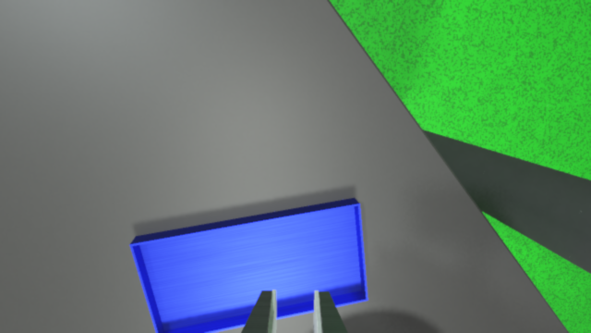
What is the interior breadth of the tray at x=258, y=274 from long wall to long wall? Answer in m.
0.086 m

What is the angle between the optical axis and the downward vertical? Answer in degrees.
17°

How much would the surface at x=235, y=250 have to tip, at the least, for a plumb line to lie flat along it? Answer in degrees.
90°

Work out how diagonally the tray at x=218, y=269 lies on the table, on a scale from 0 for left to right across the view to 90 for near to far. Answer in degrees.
8°

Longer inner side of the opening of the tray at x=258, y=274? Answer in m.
0.170 m

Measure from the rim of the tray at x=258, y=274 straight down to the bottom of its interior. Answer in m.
0.012 m

